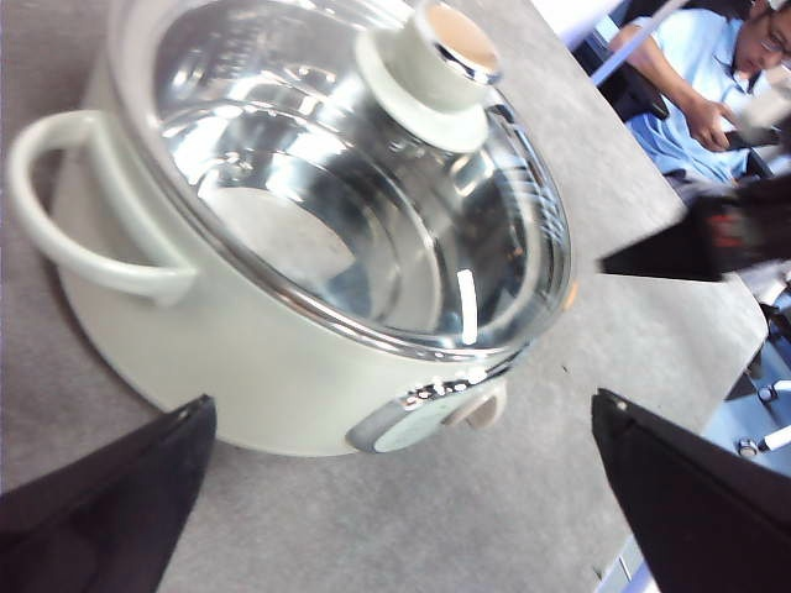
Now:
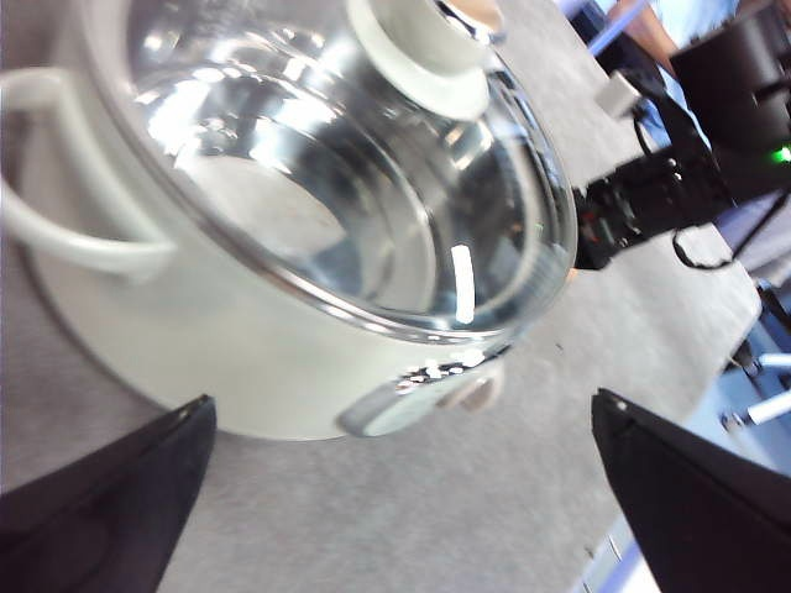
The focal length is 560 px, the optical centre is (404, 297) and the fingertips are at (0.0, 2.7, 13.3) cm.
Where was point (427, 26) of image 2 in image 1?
[428, 68]
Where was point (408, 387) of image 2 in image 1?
[414, 403]
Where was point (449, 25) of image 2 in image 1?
[449, 67]
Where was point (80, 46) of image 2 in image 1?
[112, 87]
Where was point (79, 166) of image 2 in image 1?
[111, 197]
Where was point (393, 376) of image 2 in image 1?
[401, 392]
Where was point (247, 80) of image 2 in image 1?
[263, 116]
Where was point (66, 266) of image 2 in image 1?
[96, 287]
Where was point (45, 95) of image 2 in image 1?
[79, 134]
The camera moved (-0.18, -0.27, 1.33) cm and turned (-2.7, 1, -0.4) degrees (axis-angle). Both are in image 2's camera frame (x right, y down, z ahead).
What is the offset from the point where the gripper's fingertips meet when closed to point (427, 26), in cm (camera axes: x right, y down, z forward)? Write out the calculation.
In image 1: (428, 68)
Lens distortion: small, but the parallax is too slight for a reliable depth
Depth by eye ≈ 20.8 cm
Right of the camera = (x - centre x) * depth / focal length = (427 - 404) * 20.8 / 560 = 0.9 cm
Down from the camera = (y - centre y) * depth / focal length = (26 - 297) * 20.8 / 560 = -10.1 cm
From the fingertips = (right, down, depth) - fingertips = (0.9, -10.1, 20.8) - (0.0, 2.7, 13.3) = (0.9, -12.8, 7.5) cm
Between the fingers? no
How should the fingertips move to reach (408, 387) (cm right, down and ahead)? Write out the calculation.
In image 1: (414, 403)
Lens distortion: small
Corrected for the turn = (414, 403) rotated by (2.7, -1, 0.4) degrees = (404, 376)
Disparity in y = 376 - 387 = -11 px
Pixels from centre = 376 - 297 = 79 px
Depth = (focal length * move down - pixels from centre * move ahead) / disparity = (560 * (-0.27) - 79 * 1.33) / (-11) = (-151.2 - 105.07) / (-11) = -256.27 / (-11) = 23.3 cm
Right of the camera = (x - centre x) * depth / focal length = (408 - 404) * 23.3 / 560 = 0.2 cm
Down from the camera = (y - centre y) * depth / focal length = (387 - 297) * 23.3 / 560 = 3.7 cm
From the fingertips = (right, down, depth) - fingertips = (0.2, 3.7, 23.3) - (0.0, 2.7, 13.3) = (0.2, 1.0, 10.0) cm
Between the fingers? no
